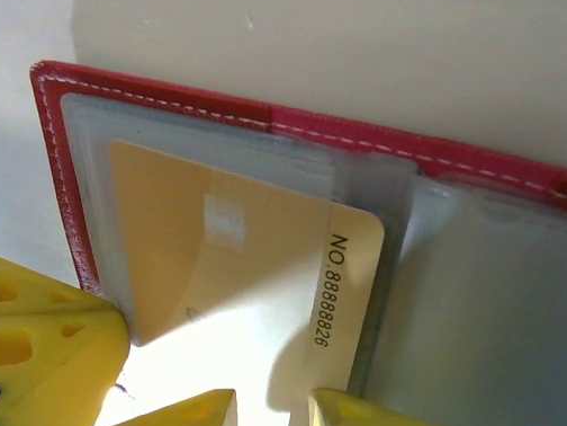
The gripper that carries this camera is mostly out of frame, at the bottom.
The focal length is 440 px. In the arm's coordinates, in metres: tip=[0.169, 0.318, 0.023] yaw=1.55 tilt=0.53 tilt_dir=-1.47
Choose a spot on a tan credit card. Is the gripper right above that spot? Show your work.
Tan credit card: at (240, 264)
Where the gripper would land: (283, 401)
Gap right in the picture ≈ -0.010 m
Gap up in the picture ≈ 0.032 m
Picture right, in the arm's axes = (cos(yaw), sin(yaw)) = (cos(1.55), sin(1.55)) = (0.021, 1.000)
Picture up, in the arm's axes = (-sin(yaw), cos(yaw)) = (-1.000, 0.021)
Move = gap right × picture right + gap up × picture up = -0.010 × (0.021, 1.000) + 0.032 × (-1.000, 0.021) = (-0.032, -0.009) m
Goal = tip + move = (0.169, 0.318) + (-0.032, -0.009) = (0.137, 0.309) m
Distance to move = √((-0.032)² + (-0.009)²) = 0.033 m
Lined up (within 0.02 m)? 0.033 ≥ 0.02, so no
